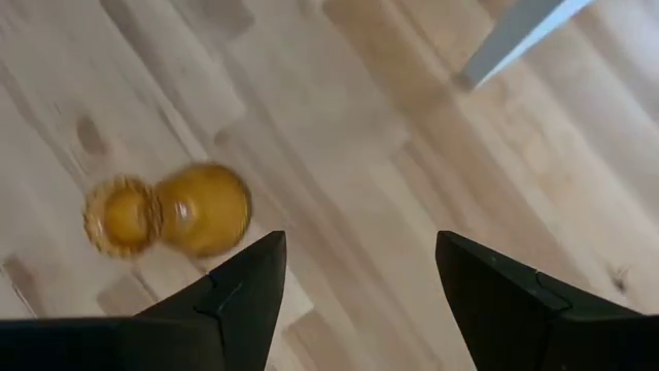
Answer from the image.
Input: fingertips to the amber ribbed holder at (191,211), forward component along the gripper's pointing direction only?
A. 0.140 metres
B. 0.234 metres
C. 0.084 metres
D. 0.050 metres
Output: C
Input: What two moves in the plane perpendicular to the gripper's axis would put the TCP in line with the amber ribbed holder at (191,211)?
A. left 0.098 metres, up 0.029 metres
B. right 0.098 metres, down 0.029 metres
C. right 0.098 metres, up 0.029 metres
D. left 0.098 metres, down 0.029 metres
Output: D
